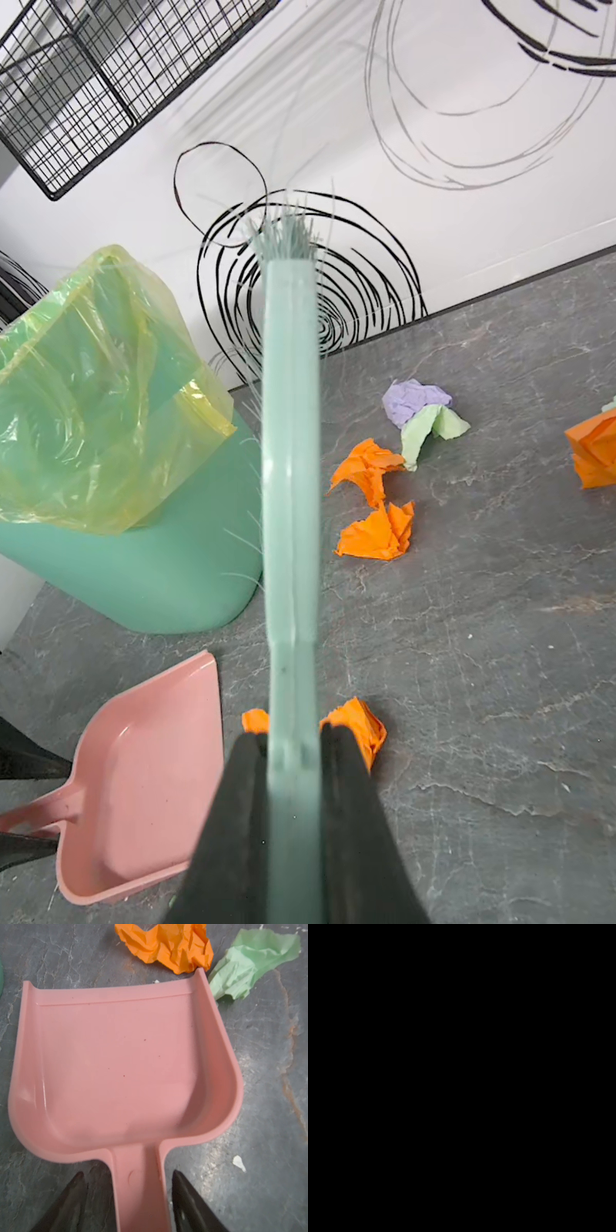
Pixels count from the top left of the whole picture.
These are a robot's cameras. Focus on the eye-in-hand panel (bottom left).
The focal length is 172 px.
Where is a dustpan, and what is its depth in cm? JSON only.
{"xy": [125, 1063], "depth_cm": 13.4}
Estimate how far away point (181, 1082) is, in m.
0.131
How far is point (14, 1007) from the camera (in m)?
0.146
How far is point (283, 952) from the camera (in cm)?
12.9
